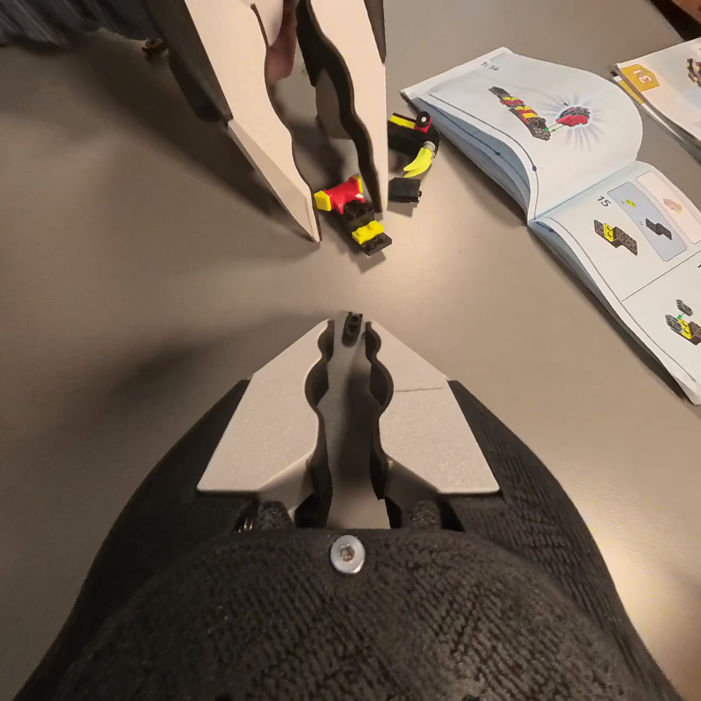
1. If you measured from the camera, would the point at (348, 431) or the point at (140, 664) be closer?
I'd say the point at (140, 664).
